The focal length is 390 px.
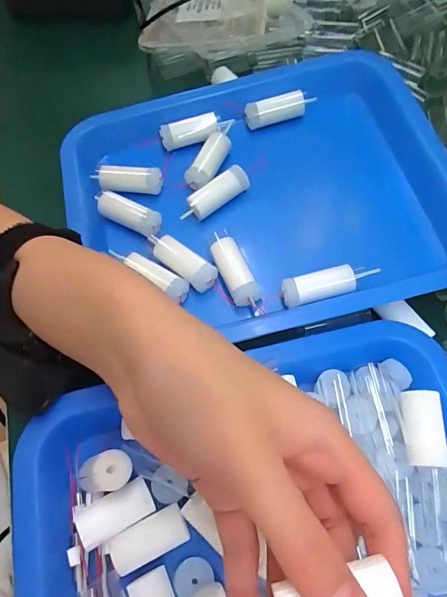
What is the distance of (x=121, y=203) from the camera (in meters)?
0.294

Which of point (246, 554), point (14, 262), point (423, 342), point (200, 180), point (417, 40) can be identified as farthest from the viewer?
point (417, 40)

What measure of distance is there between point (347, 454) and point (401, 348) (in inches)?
4.82

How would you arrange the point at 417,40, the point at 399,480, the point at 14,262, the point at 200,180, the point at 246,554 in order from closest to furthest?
the point at 246,554, the point at 14,262, the point at 399,480, the point at 200,180, the point at 417,40

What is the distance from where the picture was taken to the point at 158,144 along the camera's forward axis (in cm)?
33.8

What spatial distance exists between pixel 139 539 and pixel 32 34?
532 millimetres

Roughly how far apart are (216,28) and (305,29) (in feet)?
0.304

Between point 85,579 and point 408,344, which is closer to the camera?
point 85,579

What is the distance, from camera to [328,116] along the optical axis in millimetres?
347

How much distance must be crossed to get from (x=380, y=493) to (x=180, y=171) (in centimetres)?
27.1

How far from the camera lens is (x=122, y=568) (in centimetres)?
20.9

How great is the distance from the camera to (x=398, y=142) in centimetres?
35.9

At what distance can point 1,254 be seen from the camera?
205 millimetres

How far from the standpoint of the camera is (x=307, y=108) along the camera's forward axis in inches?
13.39

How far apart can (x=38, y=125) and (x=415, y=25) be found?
0.561 meters

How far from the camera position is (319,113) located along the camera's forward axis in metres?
0.344

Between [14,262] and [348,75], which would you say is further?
[348,75]

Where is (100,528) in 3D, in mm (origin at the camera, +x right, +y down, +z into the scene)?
(-66, 124, 210)

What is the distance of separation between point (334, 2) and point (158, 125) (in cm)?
28.1

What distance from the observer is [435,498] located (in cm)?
22.5

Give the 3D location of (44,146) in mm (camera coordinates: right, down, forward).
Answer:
(-312, -265, 678)

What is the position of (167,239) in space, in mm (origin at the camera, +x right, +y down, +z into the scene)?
(-41, -43, 284)
